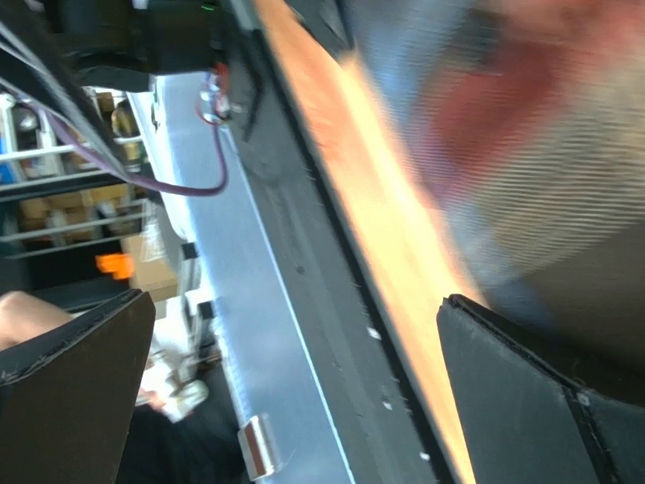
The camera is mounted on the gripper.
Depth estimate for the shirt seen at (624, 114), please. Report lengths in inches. ~5.5 inches
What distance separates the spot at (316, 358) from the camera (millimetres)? ~391 millimetres
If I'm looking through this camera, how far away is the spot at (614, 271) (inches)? ~5.9 inches
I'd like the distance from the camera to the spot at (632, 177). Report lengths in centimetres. ~14.0 centimetres
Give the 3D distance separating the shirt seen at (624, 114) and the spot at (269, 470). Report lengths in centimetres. ~61.5 centimetres
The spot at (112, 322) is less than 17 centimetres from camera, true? yes
